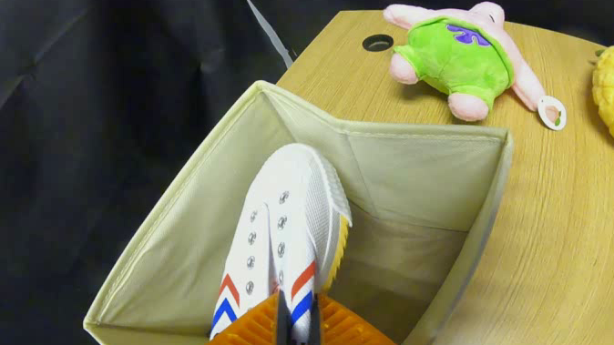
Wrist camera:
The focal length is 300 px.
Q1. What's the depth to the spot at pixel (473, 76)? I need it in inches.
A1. 11.4 in.

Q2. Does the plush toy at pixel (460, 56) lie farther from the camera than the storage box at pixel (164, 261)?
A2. Yes.

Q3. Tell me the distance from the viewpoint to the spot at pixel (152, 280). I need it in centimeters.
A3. 21.3 cm.

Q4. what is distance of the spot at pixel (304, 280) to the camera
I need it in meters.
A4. 0.129 m.

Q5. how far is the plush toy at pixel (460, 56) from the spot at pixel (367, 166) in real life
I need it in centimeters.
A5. 20.2 cm.

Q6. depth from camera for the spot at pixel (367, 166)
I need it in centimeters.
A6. 23.5 cm.

